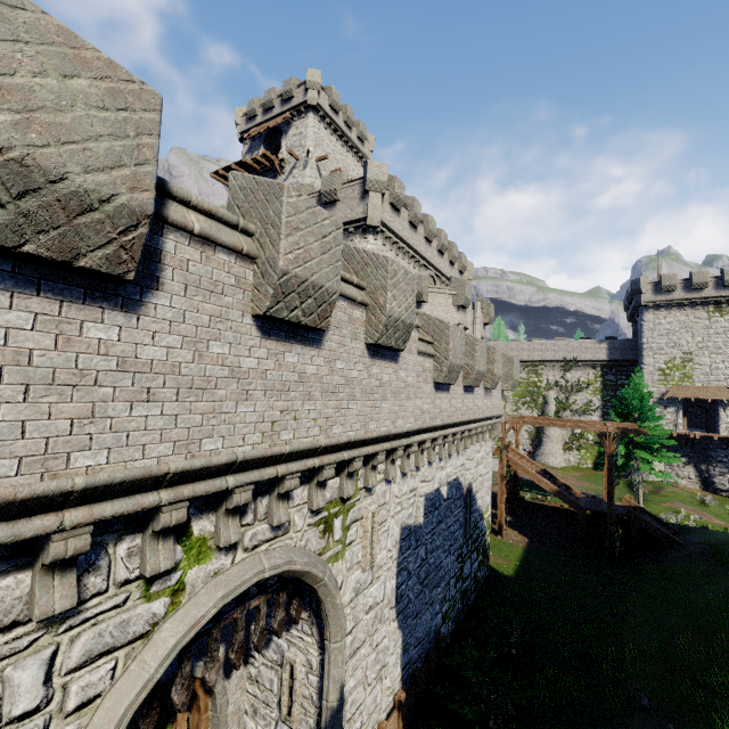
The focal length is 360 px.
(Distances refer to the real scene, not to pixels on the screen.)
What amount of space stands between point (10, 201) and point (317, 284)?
3369 millimetres

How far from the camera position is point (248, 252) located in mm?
4895

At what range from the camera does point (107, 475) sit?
3510mm

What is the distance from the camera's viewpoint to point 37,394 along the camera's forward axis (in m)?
3.10

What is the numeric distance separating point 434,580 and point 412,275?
10447mm

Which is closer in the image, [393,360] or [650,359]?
[393,360]

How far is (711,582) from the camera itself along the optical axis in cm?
1645

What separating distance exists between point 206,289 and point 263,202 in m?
1.57

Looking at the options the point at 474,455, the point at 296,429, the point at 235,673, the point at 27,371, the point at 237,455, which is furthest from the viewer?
the point at 474,455

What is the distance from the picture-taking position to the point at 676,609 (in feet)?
50.3

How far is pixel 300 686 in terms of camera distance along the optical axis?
7.96 metres

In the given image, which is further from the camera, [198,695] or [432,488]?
[432,488]

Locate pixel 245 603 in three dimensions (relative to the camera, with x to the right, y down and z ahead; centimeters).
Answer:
(-208, 417, 637)

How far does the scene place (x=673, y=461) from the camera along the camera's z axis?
85.9ft

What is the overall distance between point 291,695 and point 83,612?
21.3 feet

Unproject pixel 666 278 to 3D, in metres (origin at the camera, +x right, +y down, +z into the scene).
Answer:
(33.21, -9.44, 40.03)

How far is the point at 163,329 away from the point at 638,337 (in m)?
52.7

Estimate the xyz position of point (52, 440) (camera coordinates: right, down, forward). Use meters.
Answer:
(-2.73, 0.66, 3.20)

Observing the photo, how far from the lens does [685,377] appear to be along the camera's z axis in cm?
3934

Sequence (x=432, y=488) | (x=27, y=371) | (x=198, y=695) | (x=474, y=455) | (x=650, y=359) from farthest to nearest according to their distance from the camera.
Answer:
(x=650, y=359) → (x=474, y=455) → (x=432, y=488) → (x=198, y=695) → (x=27, y=371)

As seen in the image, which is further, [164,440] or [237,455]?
[237,455]

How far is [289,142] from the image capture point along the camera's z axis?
35.9m

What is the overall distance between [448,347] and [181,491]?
820 cm
